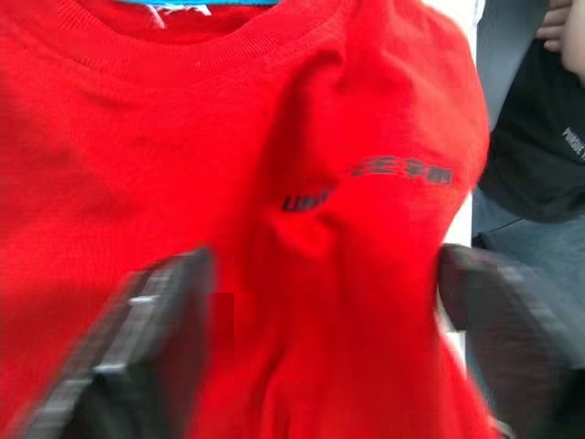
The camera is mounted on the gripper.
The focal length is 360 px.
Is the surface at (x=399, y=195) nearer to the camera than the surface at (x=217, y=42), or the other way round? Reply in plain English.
Looking at the surface at (x=217, y=42) and the surface at (x=399, y=195), what sits nearer the lens is the surface at (x=399, y=195).

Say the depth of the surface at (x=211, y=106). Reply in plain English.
Measured from the camera, the surface at (x=211, y=106) is 126 mm away.

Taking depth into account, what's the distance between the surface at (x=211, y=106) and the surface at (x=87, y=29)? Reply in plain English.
The distance from the surface at (x=211, y=106) to the surface at (x=87, y=29) is 47 mm.

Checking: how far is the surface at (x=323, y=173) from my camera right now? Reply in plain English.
The surface at (x=323, y=173) lies at roughly 123 mm from the camera.

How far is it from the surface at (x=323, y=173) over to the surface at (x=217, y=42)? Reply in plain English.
The distance from the surface at (x=323, y=173) to the surface at (x=217, y=42) is 60 mm.

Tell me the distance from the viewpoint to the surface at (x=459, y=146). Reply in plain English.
The depth of the surface at (x=459, y=146) is 117 mm.

